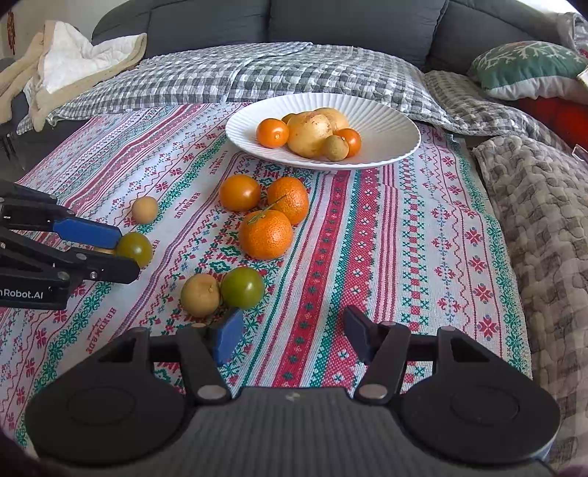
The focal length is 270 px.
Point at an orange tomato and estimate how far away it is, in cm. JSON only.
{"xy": [272, 133], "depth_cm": 24.8}
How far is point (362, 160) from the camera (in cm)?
25.5
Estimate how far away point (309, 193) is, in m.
0.245
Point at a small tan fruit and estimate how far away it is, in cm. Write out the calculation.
Location: (335, 149)
Edges: (323, 142), (347, 154)
Size in pixels = √((347 - 323)² + (154 - 142)²) = 27 px
Physical size ≈ 2.5 cm
Depth = focal length · physical size / size in pixels = 270 · 2.5 / 27 = 25.0 cm
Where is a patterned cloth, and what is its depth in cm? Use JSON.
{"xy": [405, 240], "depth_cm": 20.6}
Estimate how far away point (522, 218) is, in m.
0.204
